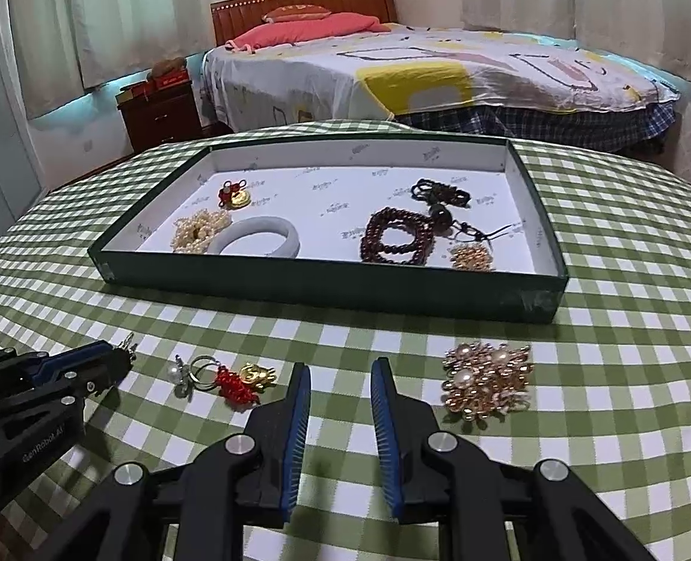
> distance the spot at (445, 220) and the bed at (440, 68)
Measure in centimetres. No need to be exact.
Around 44 centimetres.
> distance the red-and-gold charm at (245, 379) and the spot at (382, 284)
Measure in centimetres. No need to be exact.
Around 8 centimetres.
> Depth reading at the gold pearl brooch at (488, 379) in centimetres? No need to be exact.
Around 15 centimetres.
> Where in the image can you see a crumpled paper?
No crumpled paper visible.
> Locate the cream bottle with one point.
Not visible.
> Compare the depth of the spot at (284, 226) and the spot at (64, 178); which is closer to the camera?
The spot at (284, 226).
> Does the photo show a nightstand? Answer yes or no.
Yes.
